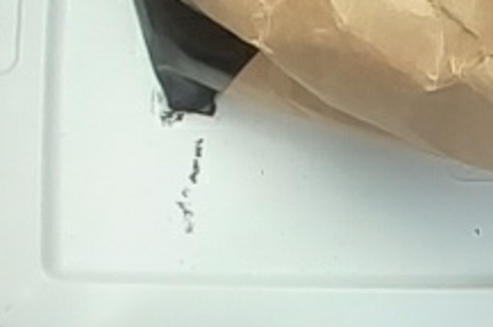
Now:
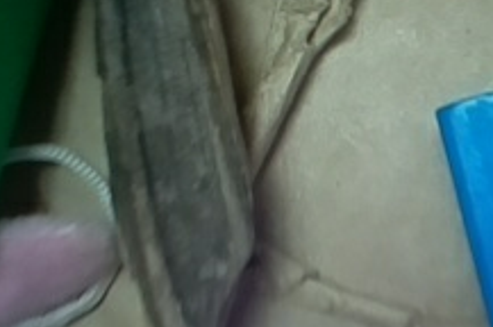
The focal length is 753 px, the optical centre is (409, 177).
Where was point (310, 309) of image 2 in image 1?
out of view
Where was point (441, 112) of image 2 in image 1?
out of view
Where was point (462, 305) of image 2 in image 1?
out of view
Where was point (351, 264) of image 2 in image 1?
out of view
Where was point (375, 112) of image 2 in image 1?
out of view
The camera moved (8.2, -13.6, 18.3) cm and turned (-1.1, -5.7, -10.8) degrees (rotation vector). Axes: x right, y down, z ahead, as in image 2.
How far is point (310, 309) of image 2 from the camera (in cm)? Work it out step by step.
Same point in image 1: out of view, so can't triangulate
Depth by eye ≈ 10.4 cm
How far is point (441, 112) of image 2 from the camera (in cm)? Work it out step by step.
Same point in image 1: out of view, so can't triangulate
Depth by eye ≈ 9.1 cm
